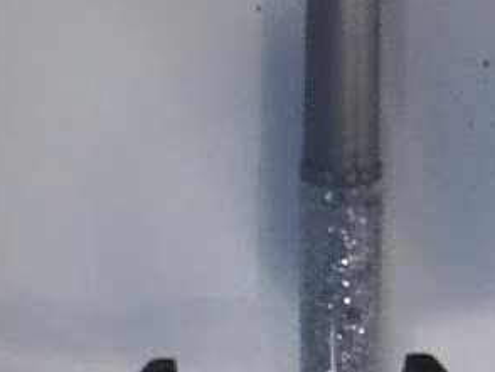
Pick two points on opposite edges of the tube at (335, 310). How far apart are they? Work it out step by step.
Real size ≈ 1.4 cm
Endpoints: (299, 310), (378, 310)
Size in the image = 378 - 299 = 79 px
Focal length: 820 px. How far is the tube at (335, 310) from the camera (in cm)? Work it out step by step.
Distance from the camera = focal length * real size / size in the image = 820 * 1.4 / 79 = 14.5 cm
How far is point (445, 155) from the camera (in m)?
0.14
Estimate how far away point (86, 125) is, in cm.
15.3
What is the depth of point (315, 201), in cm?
13.6
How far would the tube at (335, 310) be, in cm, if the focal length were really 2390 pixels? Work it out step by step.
Distance from the camera = focal length * real size / size in the image = 2390 * 1.4 / 79 = 42.4 cm
